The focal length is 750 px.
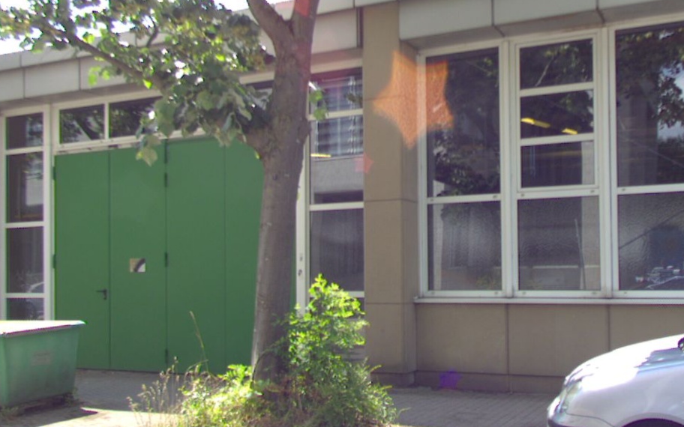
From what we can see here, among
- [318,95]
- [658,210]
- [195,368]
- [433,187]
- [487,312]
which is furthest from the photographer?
[195,368]

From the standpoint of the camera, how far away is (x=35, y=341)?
8.39 m

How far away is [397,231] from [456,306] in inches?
44.8

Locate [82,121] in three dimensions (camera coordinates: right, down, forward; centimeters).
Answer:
(-505, -172, 1522)

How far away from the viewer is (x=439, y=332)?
903 cm

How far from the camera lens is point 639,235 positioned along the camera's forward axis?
814 centimetres

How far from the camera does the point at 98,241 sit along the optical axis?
12.0m

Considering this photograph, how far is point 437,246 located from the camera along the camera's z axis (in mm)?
9453

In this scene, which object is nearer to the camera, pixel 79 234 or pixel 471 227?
pixel 471 227

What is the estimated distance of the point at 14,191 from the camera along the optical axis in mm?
13627

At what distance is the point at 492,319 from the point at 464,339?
1.36ft

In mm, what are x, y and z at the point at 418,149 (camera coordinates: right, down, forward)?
(974, -782, 9416)

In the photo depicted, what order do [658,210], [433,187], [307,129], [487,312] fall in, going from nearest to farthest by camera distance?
[307,129]
[658,210]
[487,312]
[433,187]

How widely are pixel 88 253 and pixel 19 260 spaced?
72.7 inches

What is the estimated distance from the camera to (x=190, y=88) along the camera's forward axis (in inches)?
250

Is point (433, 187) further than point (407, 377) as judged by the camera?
Yes

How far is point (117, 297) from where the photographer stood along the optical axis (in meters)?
11.7

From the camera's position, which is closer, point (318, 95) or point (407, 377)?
point (318, 95)

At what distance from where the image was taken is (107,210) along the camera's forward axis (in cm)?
1198

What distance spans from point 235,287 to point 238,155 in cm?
182

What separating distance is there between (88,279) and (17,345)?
3890mm

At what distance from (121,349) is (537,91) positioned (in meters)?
7.20

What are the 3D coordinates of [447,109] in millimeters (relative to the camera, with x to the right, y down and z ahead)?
(1488, -1407, 10482)
